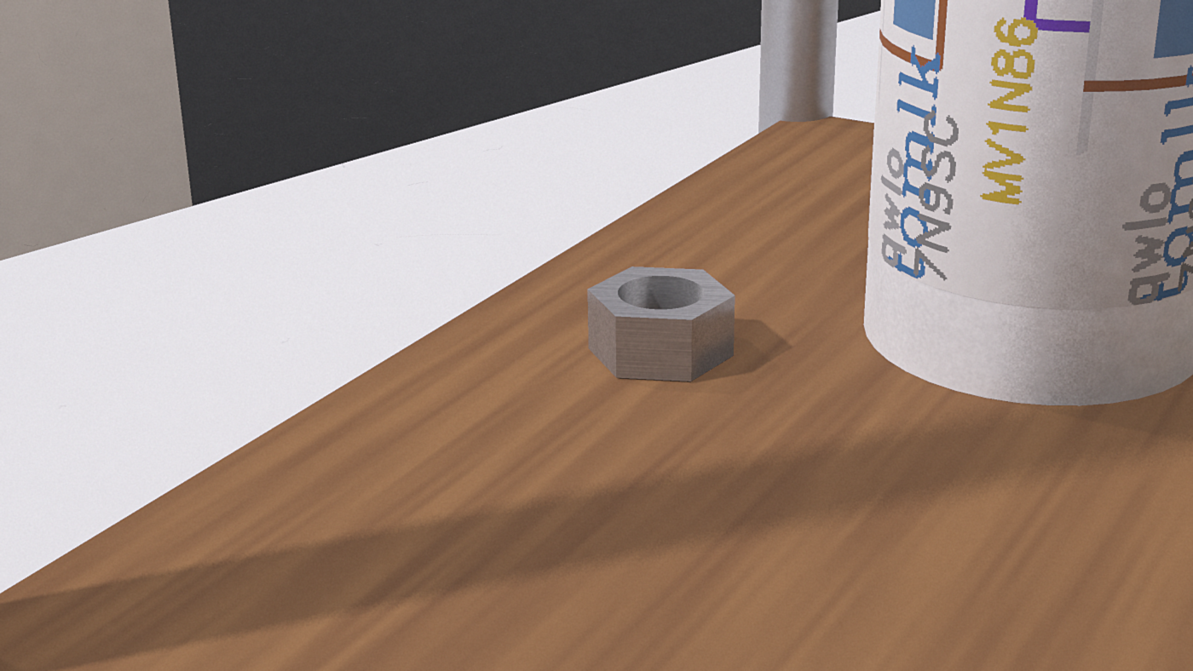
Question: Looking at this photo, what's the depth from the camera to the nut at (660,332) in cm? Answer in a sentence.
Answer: The image puts the nut at (660,332) at a depth of 24.9 cm.

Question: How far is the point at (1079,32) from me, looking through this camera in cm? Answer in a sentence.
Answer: Measured from the camera, the point at (1079,32) is 22.2 cm away.

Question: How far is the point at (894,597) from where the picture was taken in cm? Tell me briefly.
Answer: The depth at the point at (894,597) is 20.0 cm.

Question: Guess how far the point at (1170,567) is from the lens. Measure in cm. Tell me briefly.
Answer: The depth at the point at (1170,567) is 20.5 cm.

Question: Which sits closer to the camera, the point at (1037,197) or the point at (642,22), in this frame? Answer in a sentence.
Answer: Looking at the point at (1037,197) and the point at (642,22), the camera sits closer to the point at (1037,197).

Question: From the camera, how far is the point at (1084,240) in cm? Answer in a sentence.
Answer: The camera is separated from the point at (1084,240) by 23.3 cm.

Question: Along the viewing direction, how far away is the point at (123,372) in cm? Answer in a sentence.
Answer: The camera is separated from the point at (123,372) by 29.4 cm.

